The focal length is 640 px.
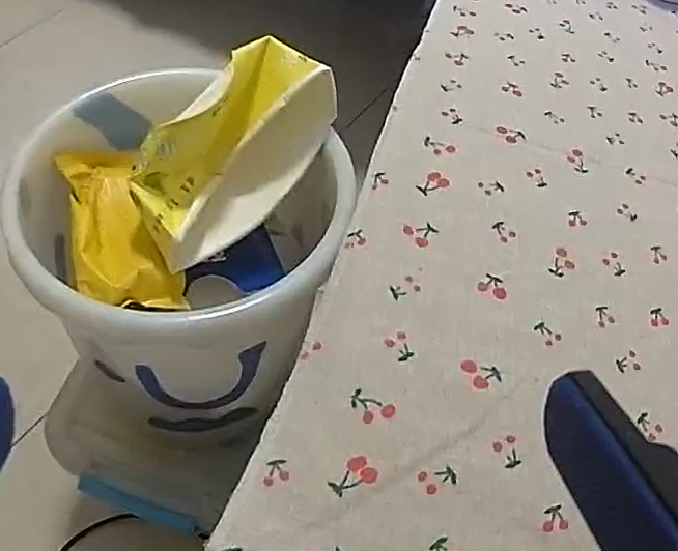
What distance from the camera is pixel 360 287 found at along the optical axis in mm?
275

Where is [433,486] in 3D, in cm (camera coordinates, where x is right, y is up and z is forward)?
(3.5, -7.7, 22.1)

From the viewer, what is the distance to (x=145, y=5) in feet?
3.223

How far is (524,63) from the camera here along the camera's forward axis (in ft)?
1.293

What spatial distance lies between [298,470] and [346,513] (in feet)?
0.078

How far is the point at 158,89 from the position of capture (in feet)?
1.206

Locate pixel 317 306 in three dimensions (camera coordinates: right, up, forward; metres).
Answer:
(-0.009, -0.013, 0.271)

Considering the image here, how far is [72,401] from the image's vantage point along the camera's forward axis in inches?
16.60

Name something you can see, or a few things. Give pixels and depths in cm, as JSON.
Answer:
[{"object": "table", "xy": [668, 211], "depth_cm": 31.9}, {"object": "flat box", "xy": [139, 460], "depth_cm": 40.2}]

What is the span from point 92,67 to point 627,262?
0.825 m

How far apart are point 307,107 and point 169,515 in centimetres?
27.0

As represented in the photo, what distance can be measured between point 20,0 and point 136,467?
97.9 cm

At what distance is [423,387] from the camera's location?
24.7cm

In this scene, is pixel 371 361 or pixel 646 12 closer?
pixel 371 361

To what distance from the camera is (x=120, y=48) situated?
35.61 inches

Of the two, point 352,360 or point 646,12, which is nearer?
point 352,360

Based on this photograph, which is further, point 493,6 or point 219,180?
point 493,6

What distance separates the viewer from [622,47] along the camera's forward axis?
0.422 metres
